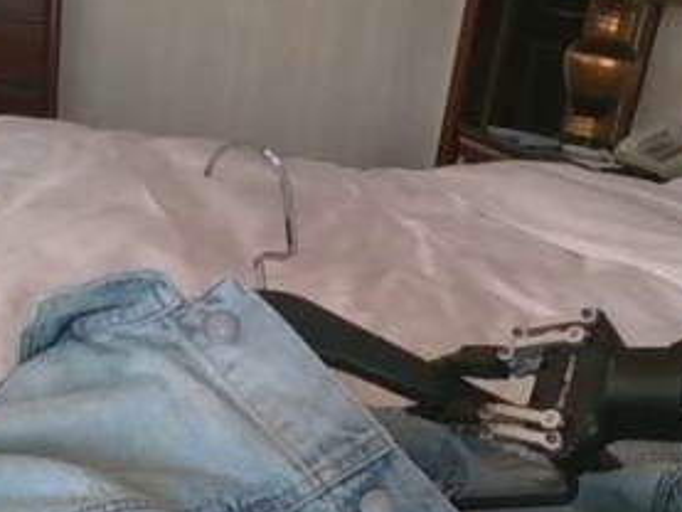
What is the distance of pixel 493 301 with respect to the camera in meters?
1.07

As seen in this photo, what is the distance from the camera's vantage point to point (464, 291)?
1.08 m

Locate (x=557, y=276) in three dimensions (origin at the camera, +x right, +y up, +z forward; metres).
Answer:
(0.269, -0.028, 1.208)

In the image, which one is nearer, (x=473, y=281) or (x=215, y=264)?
(x=215, y=264)

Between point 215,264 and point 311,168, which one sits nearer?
point 215,264

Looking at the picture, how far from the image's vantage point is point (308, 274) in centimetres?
102.5

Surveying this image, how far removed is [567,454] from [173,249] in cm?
57.4

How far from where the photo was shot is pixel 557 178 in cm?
164.1

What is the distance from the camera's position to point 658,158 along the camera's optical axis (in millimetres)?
2478

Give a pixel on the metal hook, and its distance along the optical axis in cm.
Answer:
(289, 222), 124.9 cm

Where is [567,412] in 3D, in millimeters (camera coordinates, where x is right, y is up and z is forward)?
(118, -82, 499)

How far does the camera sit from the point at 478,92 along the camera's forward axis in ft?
13.20

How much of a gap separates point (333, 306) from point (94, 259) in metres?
0.23

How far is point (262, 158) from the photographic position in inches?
65.24

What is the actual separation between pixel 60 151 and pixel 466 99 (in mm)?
2818

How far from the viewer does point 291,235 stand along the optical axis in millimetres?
1193

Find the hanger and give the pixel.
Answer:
(363, 348)

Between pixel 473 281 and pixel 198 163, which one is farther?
pixel 198 163

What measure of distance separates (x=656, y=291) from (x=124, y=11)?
110.56 inches

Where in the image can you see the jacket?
(193,508)
